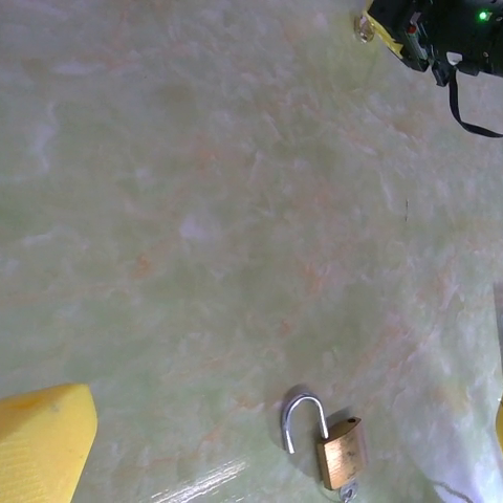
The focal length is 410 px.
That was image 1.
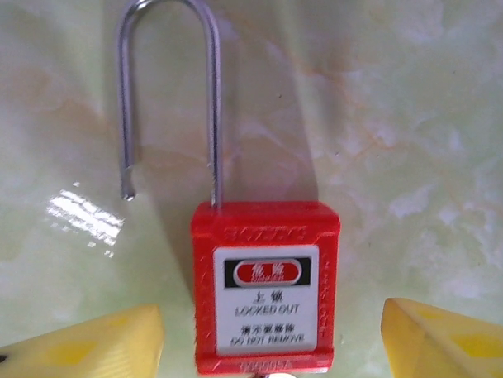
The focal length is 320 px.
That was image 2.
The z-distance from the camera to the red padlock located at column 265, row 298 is 8.5 cm.
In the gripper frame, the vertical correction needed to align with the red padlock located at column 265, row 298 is 1.1 cm up.
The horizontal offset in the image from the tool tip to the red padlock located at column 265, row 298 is 0.2 cm left.
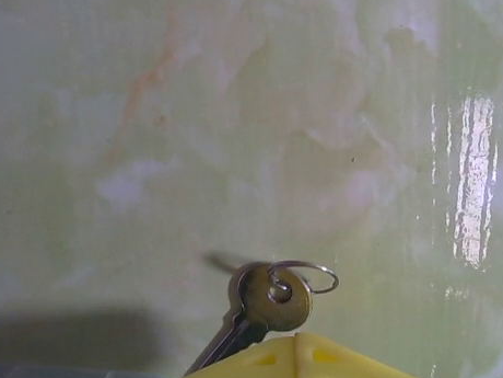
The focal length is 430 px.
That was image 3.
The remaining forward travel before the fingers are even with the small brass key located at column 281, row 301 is 1.8 cm.
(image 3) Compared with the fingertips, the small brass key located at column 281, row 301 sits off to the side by 0.3 cm left.
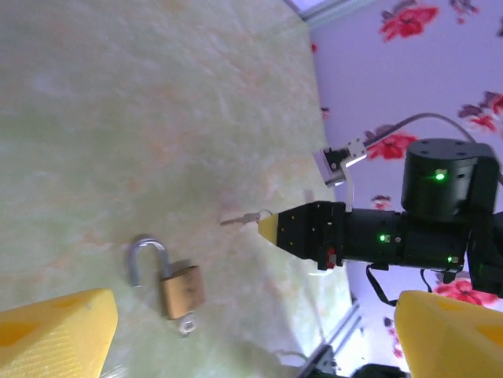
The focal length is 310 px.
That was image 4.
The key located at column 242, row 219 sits 33.5 cm from the gripper's fingertips.
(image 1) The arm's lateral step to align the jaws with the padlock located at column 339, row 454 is 3.6 cm right.
